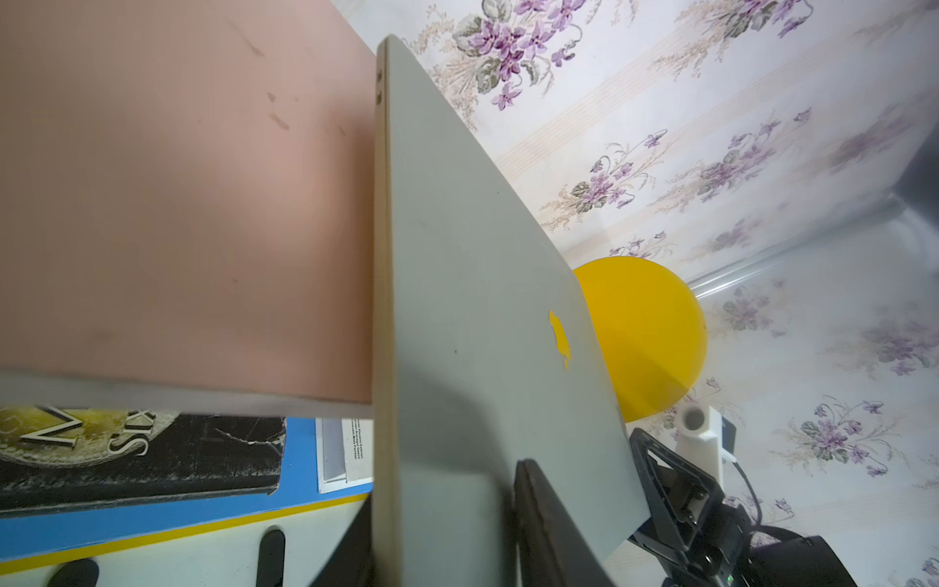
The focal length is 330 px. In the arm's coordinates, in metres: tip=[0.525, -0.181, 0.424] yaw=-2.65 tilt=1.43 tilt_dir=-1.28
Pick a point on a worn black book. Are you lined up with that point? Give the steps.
Worn black book: pixel (79, 459)
Spot straight below the gripper: (464, 475)
Gap right in the image ≈ -0.048 m
Gap up in the image ≈ 0.050 m
Image right, in the arm's axes = (cos(yaw), sin(yaw)) = (cos(-2.65), sin(-2.65)) = (-0.882, -0.472)
Image up, in the arm's axes = (-sin(yaw), cos(yaw)) = (0.472, -0.882)
Move = gap right × image right + gap up × image up = -0.048 × (-0.882, -0.472) + 0.050 × (0.472, -0.882) = (0.066, -0.021) m
Target = tip + move = (0.525, -0.181) + (0.066, -0.021) = (0.591, -0.202) m
Length of the move = √(0.066² + (-0.021)²) = 0.069 m
Lined up (within 0.02 m)? 0.069 ≥ 0.02, so no
